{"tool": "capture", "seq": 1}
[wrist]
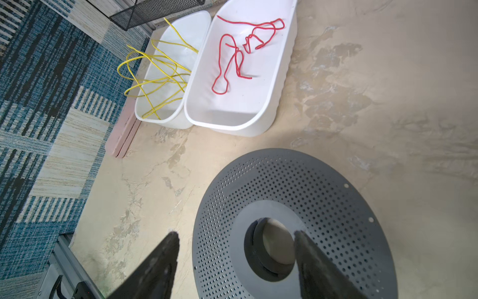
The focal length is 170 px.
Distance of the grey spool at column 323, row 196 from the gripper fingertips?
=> approximately 4.2 in
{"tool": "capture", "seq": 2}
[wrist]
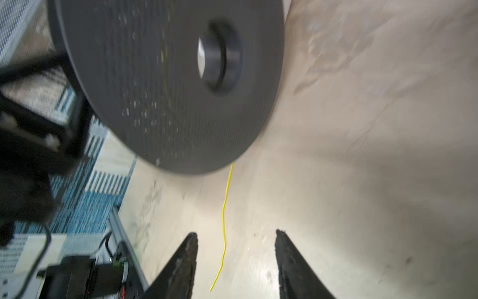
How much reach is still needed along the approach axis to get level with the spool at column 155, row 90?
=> approximately 2.0 in
